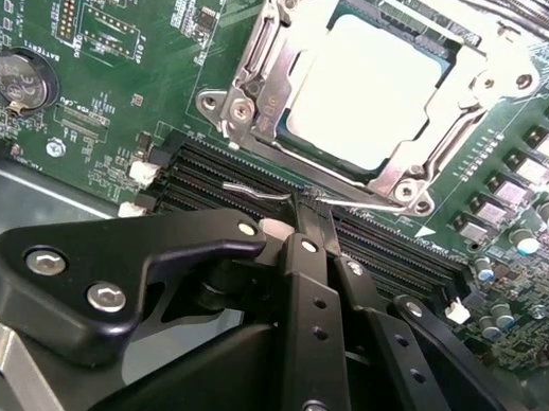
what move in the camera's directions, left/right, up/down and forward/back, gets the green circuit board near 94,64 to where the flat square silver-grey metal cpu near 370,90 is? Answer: 3.8 in right / 0.6 in down / 0.5 in back
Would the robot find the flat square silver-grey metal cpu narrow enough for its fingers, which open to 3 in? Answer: yep
